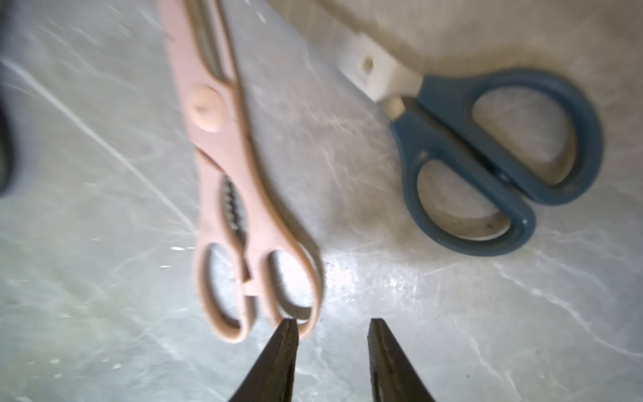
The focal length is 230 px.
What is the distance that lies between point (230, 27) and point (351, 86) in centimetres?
5.7

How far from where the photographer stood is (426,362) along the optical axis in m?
0.132

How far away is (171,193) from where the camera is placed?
0.126m

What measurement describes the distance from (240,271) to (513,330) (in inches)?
5.86

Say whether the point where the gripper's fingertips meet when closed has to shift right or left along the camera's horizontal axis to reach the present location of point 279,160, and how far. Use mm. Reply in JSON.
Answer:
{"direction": "left", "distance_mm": 23}

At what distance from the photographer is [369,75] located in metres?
0.092

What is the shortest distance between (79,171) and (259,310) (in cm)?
13.1

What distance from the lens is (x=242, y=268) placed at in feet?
0.429

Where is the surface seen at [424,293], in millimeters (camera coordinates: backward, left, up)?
(-118, -51, -45)

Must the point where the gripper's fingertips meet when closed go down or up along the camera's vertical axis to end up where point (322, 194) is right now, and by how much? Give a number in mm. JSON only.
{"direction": "up", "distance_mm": 54}

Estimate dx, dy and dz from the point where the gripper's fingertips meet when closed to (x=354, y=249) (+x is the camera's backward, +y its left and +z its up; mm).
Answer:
(-22, -14, 28)

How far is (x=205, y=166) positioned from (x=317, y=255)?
0.072 m

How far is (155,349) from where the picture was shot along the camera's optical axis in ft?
0.573

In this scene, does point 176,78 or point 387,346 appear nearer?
point 387,346

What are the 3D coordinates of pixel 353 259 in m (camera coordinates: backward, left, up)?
(-0.119, -0.015, -0.028)

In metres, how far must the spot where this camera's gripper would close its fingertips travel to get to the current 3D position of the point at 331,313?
0.039

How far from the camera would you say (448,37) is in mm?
84

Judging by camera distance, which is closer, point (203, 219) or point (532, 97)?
point (532, 97)

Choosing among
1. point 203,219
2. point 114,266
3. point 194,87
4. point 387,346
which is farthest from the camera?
point 114,266

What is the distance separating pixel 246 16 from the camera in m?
0.093

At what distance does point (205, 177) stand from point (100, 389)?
0.235 m

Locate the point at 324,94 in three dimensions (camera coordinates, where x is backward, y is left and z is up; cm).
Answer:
(-9.7, 0.1, 4.3)

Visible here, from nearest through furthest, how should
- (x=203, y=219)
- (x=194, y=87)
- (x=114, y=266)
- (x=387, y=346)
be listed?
1. (x=387, y=346)
2. (x=194, y=87)
3. (x=203, y=219)
4. (x=114, y=266)

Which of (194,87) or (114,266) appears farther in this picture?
(114,266)

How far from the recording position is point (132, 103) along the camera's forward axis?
0.370 feet

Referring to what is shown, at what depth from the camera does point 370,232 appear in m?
0.113
